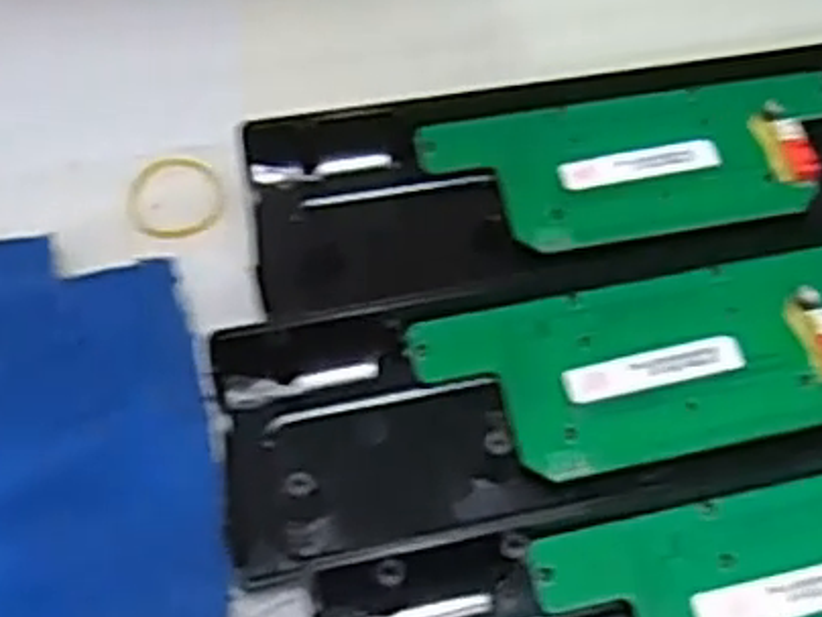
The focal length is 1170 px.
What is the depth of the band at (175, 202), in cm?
36.0
